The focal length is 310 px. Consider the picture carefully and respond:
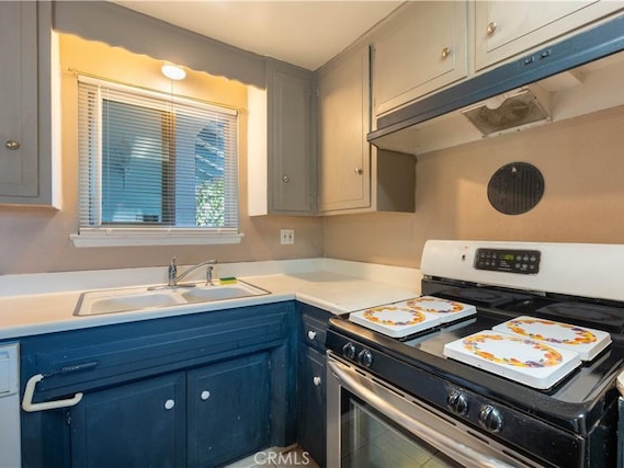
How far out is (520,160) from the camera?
1.27 m

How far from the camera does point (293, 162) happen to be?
1.97 m

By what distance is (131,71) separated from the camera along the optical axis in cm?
175

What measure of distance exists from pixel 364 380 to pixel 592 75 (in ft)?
4.09

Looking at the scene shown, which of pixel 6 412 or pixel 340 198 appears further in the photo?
pixel 340 198

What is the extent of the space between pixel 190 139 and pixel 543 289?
196 centimetres

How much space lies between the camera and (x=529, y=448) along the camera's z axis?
59 centimetres

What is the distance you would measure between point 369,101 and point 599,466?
1.54m

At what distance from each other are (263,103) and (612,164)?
1690 mm

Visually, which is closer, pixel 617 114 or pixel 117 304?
pixel 617 114

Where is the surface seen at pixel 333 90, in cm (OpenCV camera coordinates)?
(13, -87, 186)

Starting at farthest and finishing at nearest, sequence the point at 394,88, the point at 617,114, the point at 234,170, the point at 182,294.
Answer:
the point at 234,170, the point at 182,294, the point at 394,88, the point at 617,114

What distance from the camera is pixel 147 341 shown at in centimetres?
124

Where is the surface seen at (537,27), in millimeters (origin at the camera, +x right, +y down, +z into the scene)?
(686, -626, 921)

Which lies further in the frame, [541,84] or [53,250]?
[53,250]

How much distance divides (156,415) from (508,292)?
4.90 ft

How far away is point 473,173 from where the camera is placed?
1.43 metres

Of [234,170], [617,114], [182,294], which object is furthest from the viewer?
[234,170]

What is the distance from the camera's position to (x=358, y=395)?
99 cm

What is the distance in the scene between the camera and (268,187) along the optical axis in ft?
6.21

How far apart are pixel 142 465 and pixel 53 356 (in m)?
0.58

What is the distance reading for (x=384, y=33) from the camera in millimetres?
1503

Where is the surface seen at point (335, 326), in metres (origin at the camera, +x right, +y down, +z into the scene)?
(0.08, 0.33, 1.11)
